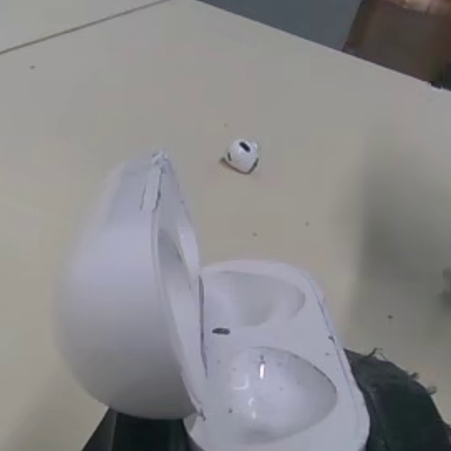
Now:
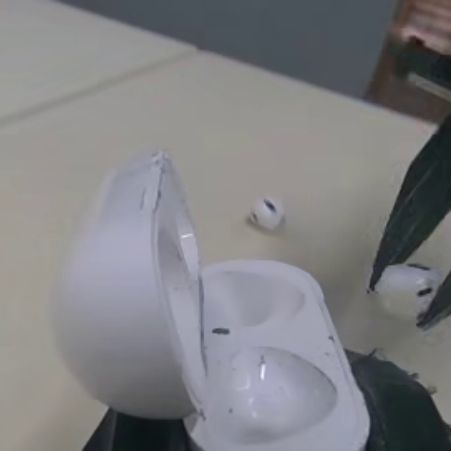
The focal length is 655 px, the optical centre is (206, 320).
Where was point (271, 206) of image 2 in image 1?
[246, 147]
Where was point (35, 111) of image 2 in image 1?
[17, 50]
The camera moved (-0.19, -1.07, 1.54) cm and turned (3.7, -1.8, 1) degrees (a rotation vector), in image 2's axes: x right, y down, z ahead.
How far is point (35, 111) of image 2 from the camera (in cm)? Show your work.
Same point in image 1: (17, 50)
Lens distortion: small
Corrected for the turn = (17, 50) rotated by (-3.7, 1.8, -1) degrees = (39, 103)
Disparity in y = 103 - 111 = -8 px, too small to triangulate
Depth: about 37.6 cm
